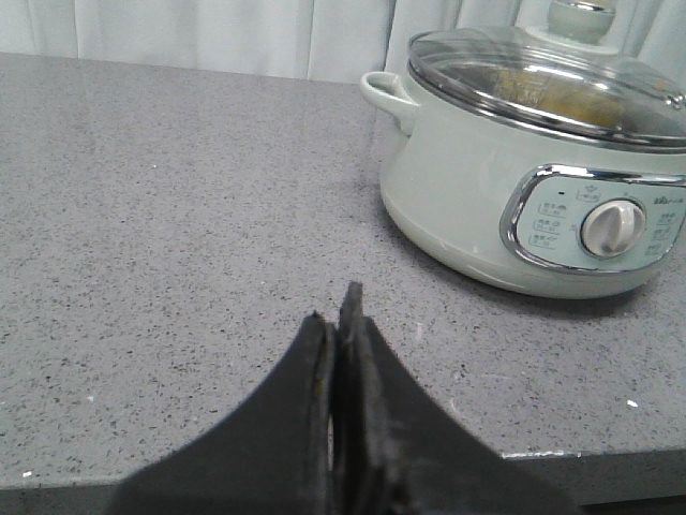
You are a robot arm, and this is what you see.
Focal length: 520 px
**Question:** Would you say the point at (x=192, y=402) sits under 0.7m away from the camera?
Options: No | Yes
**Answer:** Yes

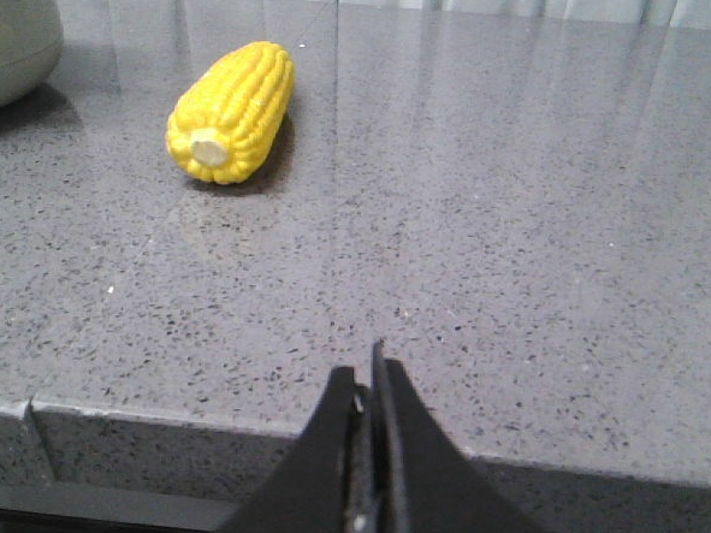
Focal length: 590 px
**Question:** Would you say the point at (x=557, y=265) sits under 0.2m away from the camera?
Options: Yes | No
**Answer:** No

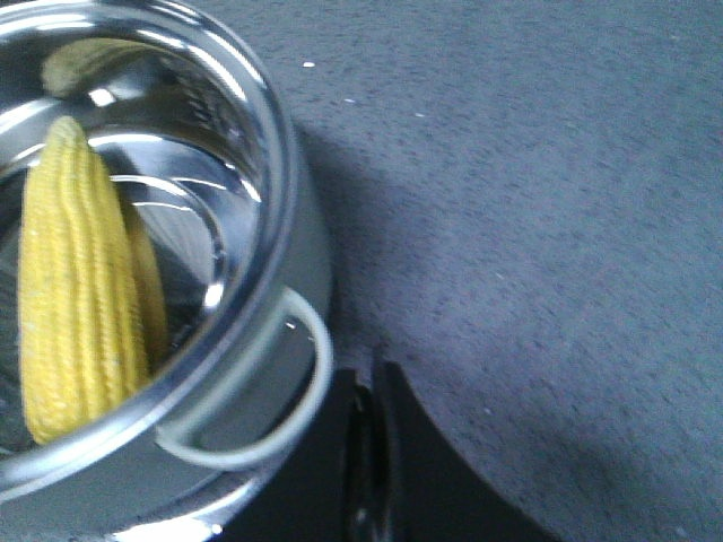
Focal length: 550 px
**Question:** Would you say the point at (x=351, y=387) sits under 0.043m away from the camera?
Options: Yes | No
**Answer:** No

